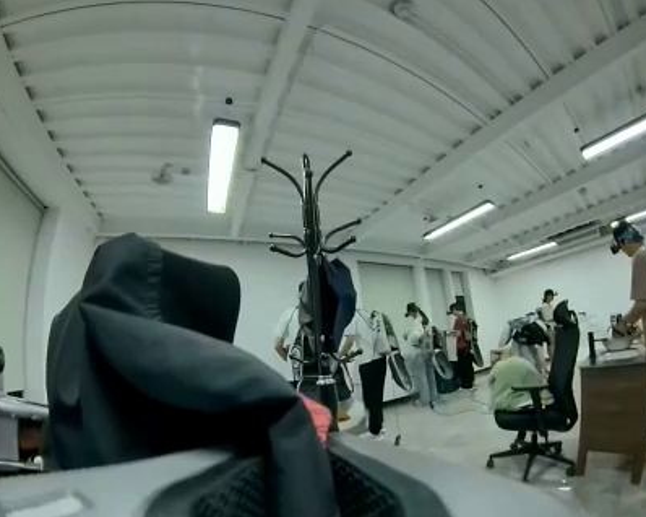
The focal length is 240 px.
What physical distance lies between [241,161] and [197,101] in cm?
66.7

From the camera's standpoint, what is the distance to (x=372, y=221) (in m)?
3.681

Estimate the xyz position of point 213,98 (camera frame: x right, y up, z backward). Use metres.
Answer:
(-0.804, 1.262, -1.680)

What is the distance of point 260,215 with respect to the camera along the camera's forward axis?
337.6 centimetres

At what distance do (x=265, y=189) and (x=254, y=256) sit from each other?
1111 mm

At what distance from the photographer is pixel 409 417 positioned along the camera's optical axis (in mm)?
2691

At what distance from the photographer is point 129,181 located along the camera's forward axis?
222.9cm

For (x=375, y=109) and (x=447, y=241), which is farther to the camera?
(x=447, y=241)

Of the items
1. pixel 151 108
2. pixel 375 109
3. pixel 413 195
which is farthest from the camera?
pixel 413 195

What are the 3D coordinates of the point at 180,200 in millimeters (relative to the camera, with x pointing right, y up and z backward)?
(-1709, 760, -2752)

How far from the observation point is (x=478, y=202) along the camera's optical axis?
3407mm

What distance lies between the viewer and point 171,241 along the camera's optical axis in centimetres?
313.5

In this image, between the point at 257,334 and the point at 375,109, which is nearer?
the point at 375,109

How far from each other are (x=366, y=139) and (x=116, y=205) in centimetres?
299.5

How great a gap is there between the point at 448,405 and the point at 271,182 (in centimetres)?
376.9

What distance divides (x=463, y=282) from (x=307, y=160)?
471.0cm

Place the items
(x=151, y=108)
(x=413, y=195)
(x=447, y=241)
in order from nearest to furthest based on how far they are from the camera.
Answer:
(x=151, y=108), (x=413, y=195), (x=447, y=241)

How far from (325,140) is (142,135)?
5.432ft

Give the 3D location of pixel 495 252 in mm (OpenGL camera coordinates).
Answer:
(3336, 224, -4297)

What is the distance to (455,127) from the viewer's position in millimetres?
2171

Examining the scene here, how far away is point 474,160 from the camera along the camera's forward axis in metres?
2.563

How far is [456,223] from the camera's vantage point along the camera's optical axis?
3280mm
